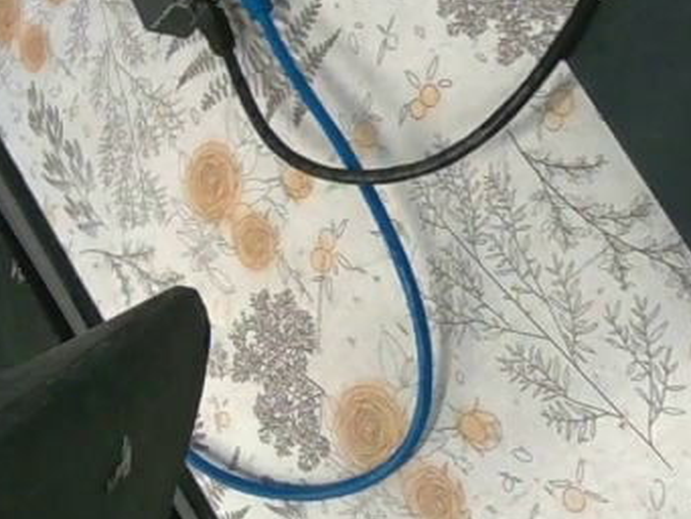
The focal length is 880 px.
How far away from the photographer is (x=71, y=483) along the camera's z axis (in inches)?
4.18

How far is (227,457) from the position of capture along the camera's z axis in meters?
0.448

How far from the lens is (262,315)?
1.409ft

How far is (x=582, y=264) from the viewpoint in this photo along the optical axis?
321 millimetres

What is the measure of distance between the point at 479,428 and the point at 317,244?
11.2cm

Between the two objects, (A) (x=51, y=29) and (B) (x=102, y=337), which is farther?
(A) (x=51, y=29)

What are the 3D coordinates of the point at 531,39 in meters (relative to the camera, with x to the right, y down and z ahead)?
(0.073, -0.085, 0.330)

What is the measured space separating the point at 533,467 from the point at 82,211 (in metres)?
0.302

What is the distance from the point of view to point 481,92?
346 mm

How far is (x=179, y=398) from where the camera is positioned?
0.469ft

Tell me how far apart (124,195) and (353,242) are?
16.0 centimetres

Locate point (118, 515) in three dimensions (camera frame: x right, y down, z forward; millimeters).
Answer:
(-28, 33, 119)

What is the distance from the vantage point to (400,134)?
14.66 inches

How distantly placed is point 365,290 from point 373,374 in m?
0.036

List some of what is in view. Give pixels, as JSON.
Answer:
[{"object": "plugged-in black cable", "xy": [410, 171]}]

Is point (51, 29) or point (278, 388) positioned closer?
point (278, 388)

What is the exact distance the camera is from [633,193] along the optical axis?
0.307m

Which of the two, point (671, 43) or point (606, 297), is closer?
point (671, 43)
